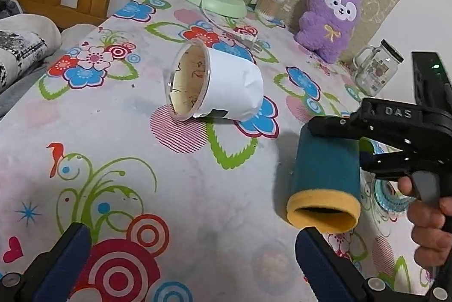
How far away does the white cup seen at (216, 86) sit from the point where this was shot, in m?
0.21

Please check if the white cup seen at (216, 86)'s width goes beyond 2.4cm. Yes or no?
yes

